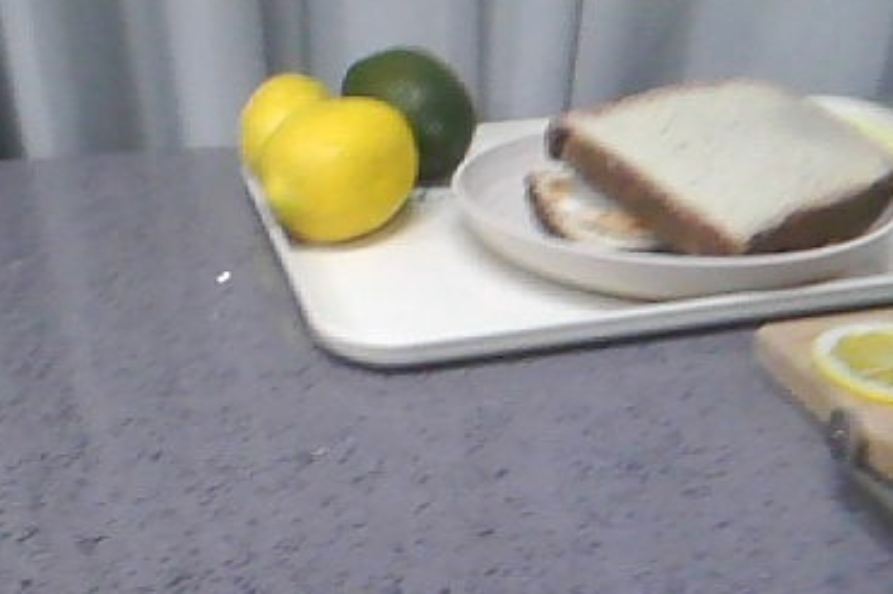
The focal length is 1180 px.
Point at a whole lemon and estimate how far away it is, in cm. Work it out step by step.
Position in the image: (340, 162)
Edges: (266, 193), (412, 144)
Apparent size = √((412 - 266)² + (193 - 144)²) = 154 px
True size ≈ 7.2 cm
Distance = focal length × true size / apparent size = 1180 × 7.2 / 154 = 55.2 cm
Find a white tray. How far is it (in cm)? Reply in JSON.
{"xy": [403, 297], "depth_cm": 49.7}
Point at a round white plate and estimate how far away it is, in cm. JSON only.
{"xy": [489, 181], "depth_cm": 57.8}
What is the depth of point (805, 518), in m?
0.35
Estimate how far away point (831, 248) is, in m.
0.46
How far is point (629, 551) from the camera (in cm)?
33.6
